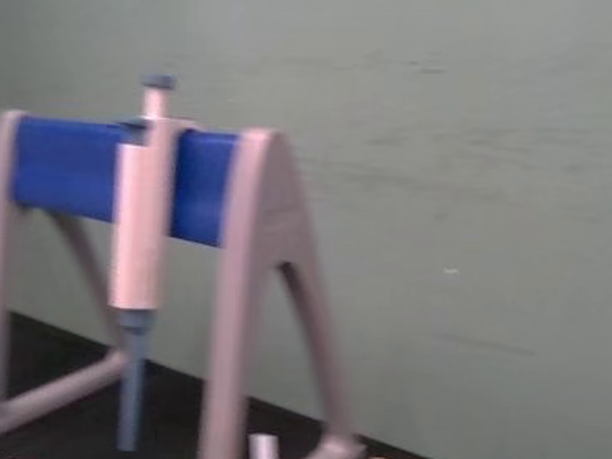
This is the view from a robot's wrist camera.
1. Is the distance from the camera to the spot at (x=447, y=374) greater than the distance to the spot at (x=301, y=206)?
yes
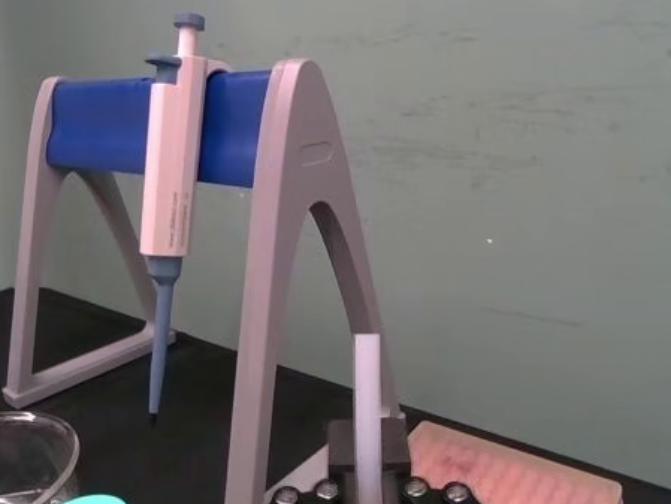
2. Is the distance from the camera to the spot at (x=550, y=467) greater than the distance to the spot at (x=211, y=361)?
no
